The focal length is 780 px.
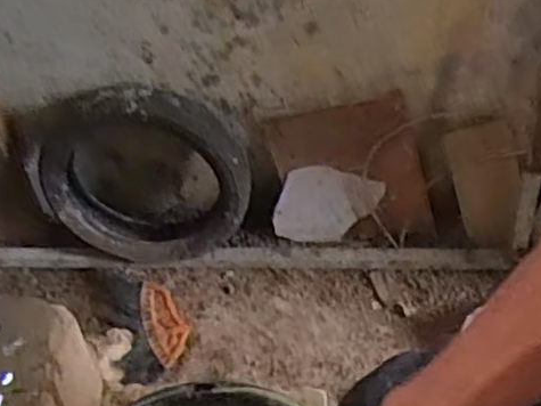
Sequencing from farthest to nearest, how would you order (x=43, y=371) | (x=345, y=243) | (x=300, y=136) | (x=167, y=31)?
(x=345, y=243), (x=300, y=136), (x=167, y=31), (x=43, y=371)

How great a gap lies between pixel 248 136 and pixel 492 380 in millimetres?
1376

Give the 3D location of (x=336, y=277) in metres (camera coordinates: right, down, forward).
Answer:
(0.168, 0.189, 1.969)

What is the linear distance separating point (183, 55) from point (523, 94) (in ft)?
2.488

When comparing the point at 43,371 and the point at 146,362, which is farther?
the point at 146,362

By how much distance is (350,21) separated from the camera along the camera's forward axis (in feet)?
5.571

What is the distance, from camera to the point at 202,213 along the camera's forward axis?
208.5 cm

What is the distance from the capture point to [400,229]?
2.014m

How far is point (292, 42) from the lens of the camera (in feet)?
5.726

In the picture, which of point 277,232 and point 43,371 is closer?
point 43,371

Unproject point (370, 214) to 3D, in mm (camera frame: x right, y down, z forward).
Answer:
(259, 31, 1996)

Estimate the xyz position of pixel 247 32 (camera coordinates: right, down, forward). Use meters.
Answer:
(-0.049, -0.374, 1.715)

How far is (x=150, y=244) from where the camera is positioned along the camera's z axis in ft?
6.679

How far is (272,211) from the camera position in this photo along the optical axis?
78.55 inches

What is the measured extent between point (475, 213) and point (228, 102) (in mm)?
714

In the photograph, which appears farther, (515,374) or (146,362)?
(146,362)

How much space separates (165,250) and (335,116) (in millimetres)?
579

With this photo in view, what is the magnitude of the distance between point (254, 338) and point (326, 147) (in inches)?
19.66

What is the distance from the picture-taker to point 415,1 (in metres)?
1.677

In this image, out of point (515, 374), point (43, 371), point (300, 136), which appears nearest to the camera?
point (515, 374)

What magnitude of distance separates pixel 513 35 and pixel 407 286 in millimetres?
682

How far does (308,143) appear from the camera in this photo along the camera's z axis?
1.850 m

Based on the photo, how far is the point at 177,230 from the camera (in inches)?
79.80
